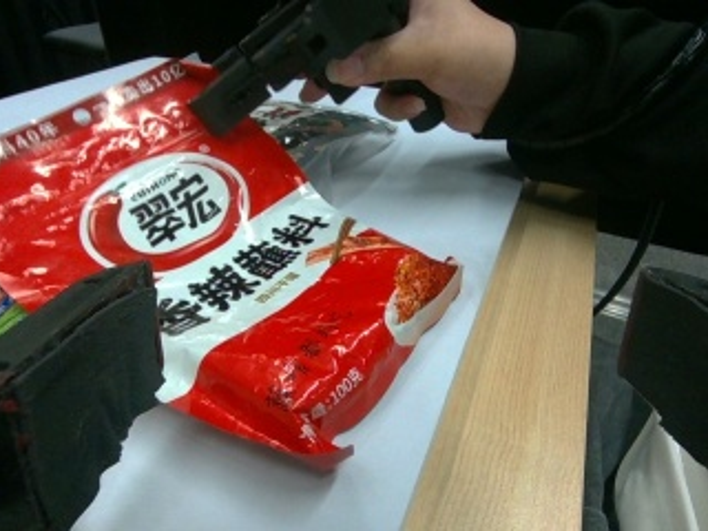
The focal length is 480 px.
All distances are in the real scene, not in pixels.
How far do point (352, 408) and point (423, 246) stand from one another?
0.132 metres

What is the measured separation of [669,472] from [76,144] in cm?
29.7

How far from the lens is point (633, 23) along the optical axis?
0.271 meters

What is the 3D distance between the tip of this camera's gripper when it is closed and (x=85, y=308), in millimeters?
65

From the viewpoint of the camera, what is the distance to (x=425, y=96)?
0.952 ft

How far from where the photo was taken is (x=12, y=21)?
1.657 metres

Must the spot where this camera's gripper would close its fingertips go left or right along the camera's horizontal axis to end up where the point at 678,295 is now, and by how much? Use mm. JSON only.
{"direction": "right", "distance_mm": 45}

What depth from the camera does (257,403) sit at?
0.159 meters

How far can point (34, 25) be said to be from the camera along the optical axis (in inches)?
66.73

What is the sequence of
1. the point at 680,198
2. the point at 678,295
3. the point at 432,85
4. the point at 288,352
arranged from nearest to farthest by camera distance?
1. the point at 678,295
2. the point at 288,352
3. the point at 432,85
4. the point at 680,198

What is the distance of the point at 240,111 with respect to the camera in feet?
0.803

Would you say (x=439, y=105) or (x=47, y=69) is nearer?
(x=439, y=105)

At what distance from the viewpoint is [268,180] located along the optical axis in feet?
0.872

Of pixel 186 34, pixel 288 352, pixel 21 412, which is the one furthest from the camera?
pixel 186 34

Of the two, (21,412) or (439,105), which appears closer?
(21,412)

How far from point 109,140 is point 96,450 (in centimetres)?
21.1

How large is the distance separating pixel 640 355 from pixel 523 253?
9.66 inches

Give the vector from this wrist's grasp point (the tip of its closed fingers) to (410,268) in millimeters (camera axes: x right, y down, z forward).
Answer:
(18, -6, 107)

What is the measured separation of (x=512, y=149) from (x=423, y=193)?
0.065m

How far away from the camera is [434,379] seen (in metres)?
0.203

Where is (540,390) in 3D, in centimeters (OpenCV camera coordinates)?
(8.8, 5.9, 22.8)

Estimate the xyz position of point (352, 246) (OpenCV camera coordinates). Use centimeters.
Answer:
(-0.1, -0.9, 23.6)

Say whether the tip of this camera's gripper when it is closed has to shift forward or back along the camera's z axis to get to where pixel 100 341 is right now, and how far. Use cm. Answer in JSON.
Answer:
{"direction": "back", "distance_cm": 4.6}

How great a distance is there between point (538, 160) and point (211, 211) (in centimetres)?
21.0

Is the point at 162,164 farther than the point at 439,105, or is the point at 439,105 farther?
the point at 439,105

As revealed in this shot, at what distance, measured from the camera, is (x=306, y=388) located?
0.536 ft

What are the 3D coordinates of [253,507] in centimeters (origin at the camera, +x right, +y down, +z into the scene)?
(-3.3, 7.9, 15.4)
